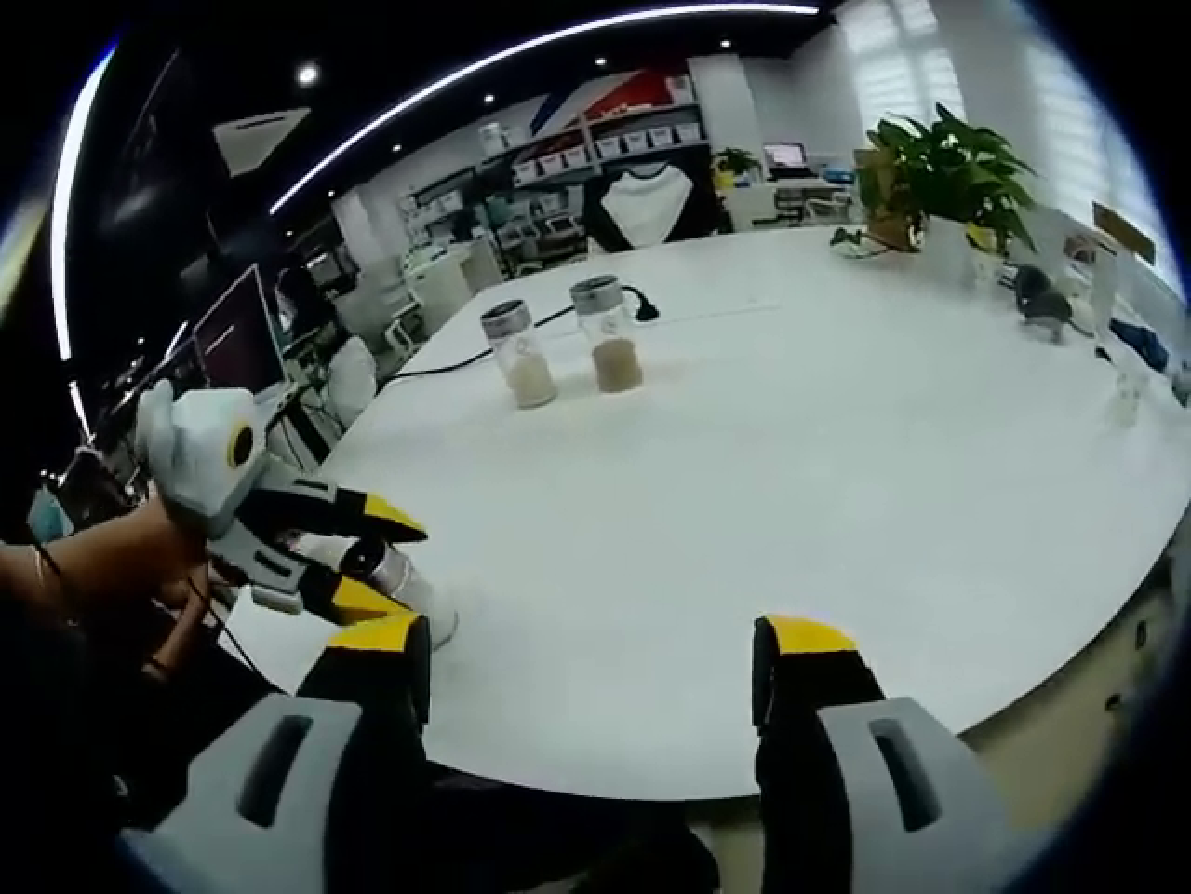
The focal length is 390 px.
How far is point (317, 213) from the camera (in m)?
4.064
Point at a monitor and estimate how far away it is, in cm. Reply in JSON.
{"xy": [784, 157], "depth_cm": 215.8}
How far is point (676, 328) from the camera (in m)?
0.534
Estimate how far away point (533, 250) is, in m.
4.355
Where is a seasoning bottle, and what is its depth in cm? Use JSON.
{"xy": [507, 325], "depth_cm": 40.4}
